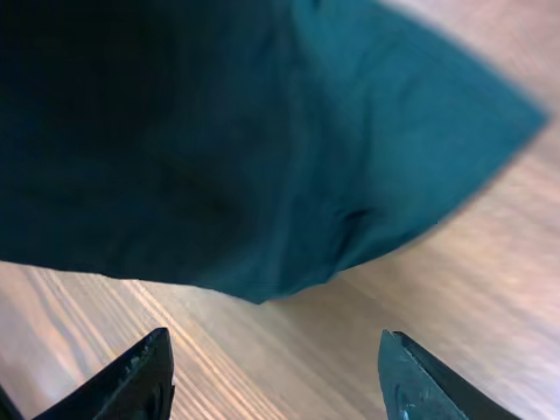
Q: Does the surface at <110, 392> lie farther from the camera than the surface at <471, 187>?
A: No
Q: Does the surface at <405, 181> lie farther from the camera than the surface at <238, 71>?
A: No
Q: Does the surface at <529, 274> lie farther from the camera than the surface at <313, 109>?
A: No
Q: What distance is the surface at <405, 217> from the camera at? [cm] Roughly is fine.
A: 29cm
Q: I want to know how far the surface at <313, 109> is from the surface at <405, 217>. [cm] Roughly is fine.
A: 12cm
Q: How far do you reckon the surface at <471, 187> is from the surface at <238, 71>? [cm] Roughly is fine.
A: 22cm
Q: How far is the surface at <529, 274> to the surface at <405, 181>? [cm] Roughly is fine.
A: 11cm
